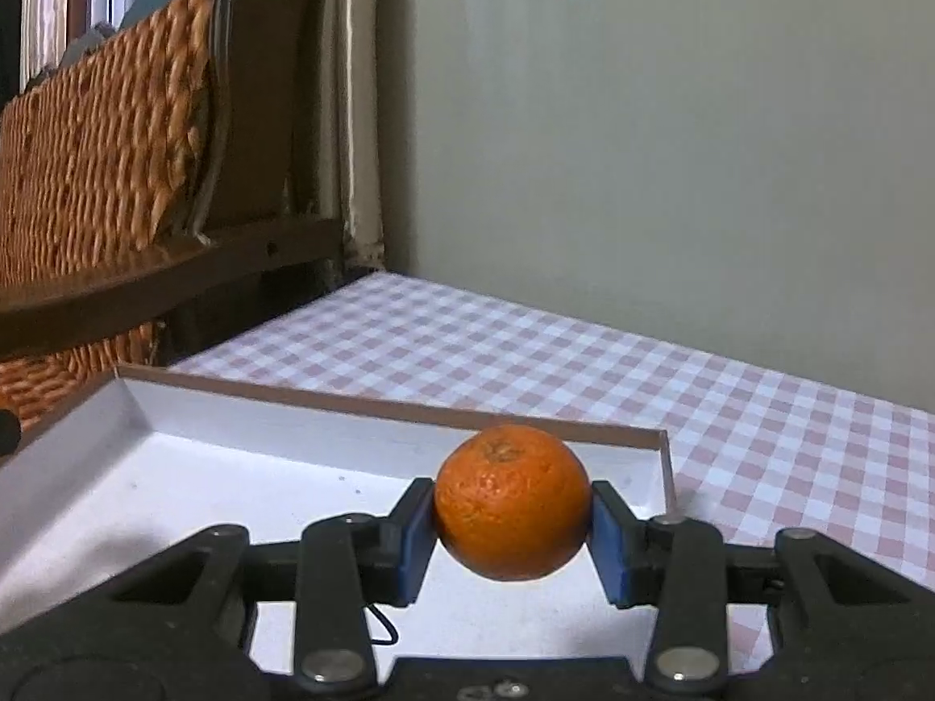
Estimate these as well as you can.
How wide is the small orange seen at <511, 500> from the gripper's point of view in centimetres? ~3.4 cm
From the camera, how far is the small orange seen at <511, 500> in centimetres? ~12.0 cm
